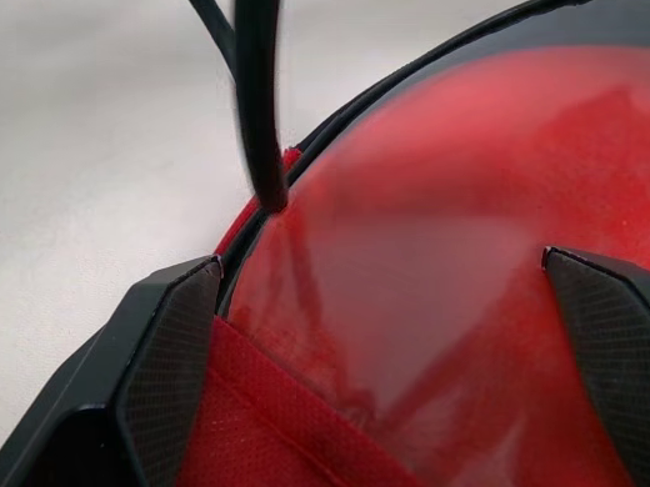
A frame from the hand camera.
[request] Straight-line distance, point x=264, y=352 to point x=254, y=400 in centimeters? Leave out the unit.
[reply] 1.1
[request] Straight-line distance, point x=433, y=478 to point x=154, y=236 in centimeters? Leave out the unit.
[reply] 10.9
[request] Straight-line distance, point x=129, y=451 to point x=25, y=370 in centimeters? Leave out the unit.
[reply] 9.7
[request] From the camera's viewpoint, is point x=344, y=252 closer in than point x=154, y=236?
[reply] yes
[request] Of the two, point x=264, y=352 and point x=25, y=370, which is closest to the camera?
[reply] point x=264, y=352
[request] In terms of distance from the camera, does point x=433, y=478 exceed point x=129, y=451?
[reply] yes
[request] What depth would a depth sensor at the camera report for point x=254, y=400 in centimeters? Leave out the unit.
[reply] 9.0
